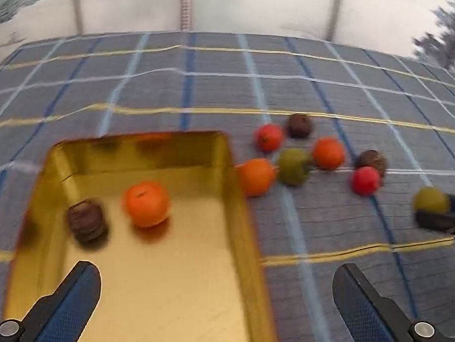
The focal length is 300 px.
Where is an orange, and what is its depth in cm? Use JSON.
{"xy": [146, 202], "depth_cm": 24.9}
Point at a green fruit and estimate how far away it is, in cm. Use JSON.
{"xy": [294, 164], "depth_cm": 29.2}
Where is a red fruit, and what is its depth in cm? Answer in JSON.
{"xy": [269, 137], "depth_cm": 32.9}
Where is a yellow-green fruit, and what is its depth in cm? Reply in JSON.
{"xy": [431, 199], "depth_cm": 21.1}
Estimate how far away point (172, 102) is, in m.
0.407
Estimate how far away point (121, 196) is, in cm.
29.0
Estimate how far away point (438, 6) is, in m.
0.708
